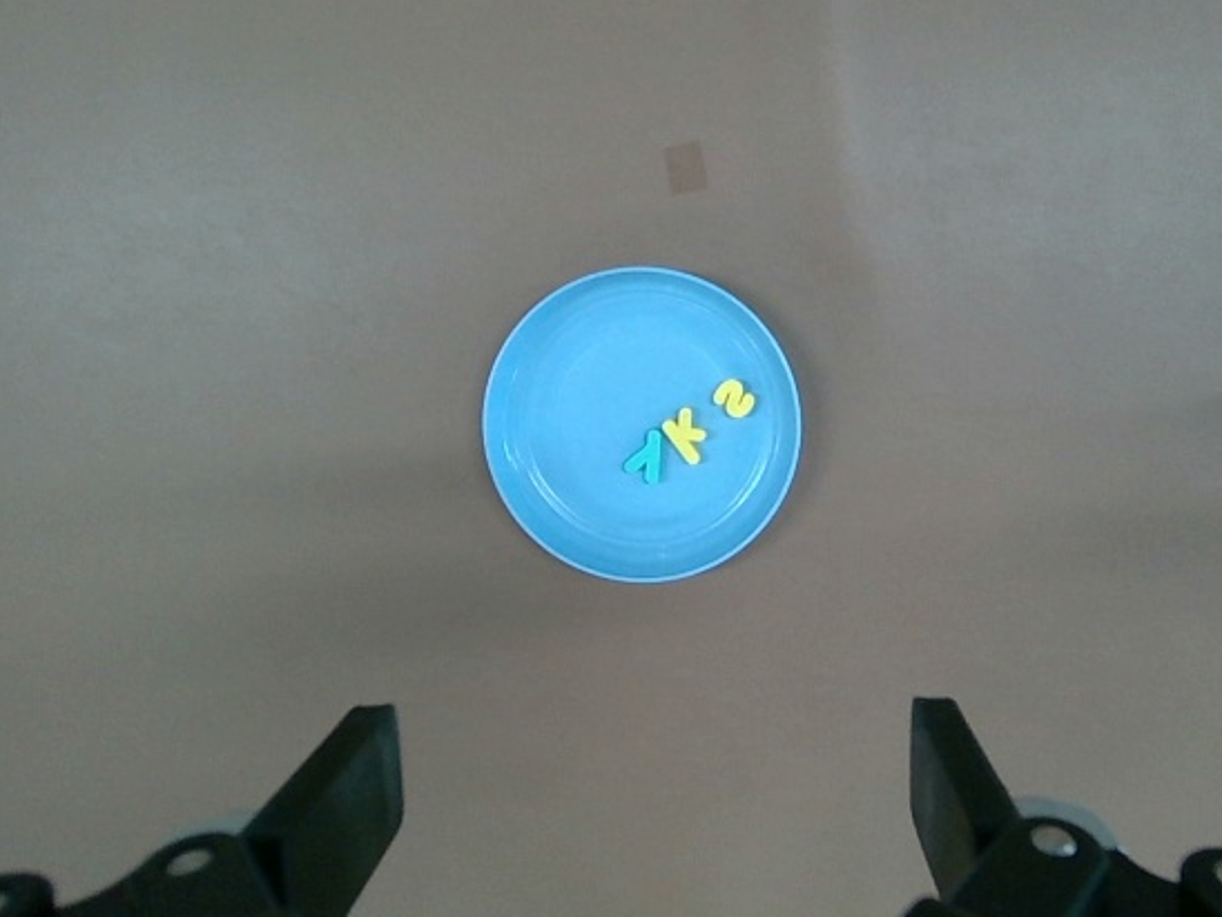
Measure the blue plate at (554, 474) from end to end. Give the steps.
Real size: about 19.9 cm
Opposite edges: (482, 426), (803, 426)
Apparent size = 803 - 482 = 321 px
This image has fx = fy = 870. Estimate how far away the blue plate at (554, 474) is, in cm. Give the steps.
Distance = focal length * real size / apparent size = 870 * 19.9 / 321 = 53.9 cm
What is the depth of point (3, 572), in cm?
58.0
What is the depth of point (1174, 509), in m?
0.555
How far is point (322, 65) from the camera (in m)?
0.540
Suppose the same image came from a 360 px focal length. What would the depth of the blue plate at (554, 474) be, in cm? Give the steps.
Distance = focal length * real size / apparent size = 360 * 19.9 / 321 = 22.3 cm
